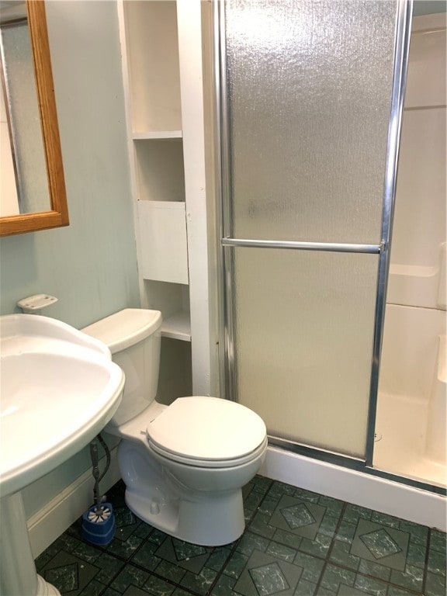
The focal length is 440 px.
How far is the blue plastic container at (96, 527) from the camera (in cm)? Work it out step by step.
Edge pixels: (102, 502), (102, 546)
True span ≈ 16.2 cm
Apparent span = 546 − 502 = 44 px
Distance from the camera = focal length × true span / apparent span = 440 × 16.2 / 44 = 162.0 cm
